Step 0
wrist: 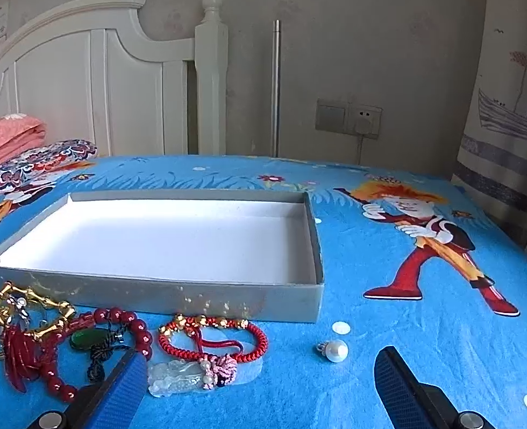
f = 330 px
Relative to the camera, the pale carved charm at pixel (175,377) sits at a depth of 0.157 metres.
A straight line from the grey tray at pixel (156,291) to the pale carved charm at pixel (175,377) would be 0.068 metres long.
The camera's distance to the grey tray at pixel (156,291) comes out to 0.210 metres.
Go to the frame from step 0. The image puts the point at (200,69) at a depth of 0.875 metres.
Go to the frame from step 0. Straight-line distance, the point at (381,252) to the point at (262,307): 0.155 metres.
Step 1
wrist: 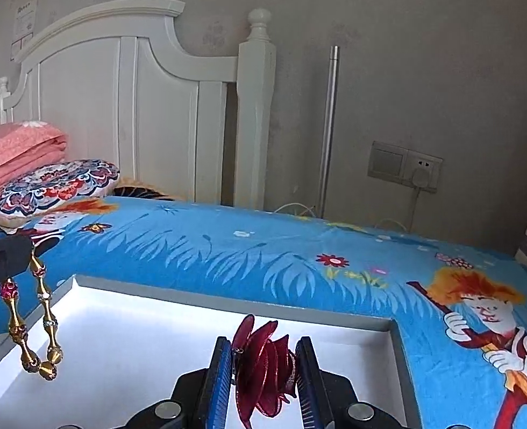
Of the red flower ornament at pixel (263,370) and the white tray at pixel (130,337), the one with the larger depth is the white tray.
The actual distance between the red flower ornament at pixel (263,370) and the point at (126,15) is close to 1.123 metres.
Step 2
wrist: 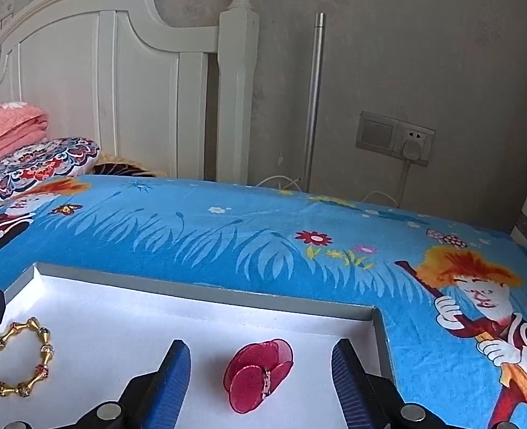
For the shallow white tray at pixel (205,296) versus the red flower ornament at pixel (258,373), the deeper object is the shallow white tray.
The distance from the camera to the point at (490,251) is 0.393 metres.
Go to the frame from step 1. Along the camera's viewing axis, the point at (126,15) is 0.863 metres out.
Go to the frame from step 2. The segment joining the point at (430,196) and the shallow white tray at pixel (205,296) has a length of 0.670 metres.
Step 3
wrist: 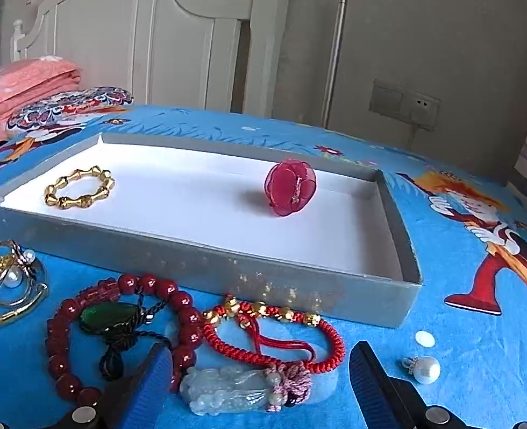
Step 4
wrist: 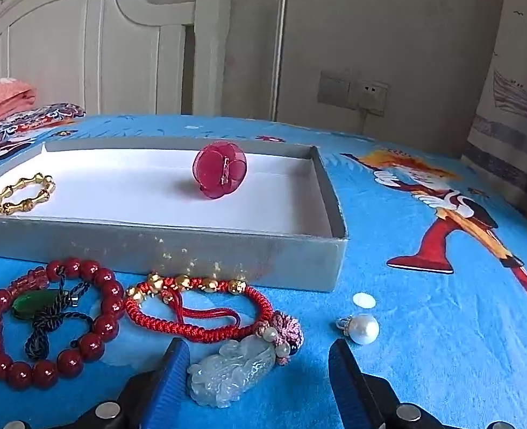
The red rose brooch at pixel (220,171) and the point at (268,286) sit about 0.111 metres from each other.
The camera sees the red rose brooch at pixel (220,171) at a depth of 0.247 metres.
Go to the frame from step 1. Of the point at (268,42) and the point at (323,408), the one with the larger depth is the point at (268,42).
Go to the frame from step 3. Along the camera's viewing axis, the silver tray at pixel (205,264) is 0.165 metres out.
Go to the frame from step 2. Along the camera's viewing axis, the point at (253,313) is 0.234 metres out.
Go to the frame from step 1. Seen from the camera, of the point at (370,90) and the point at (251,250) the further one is the point at (370,90).
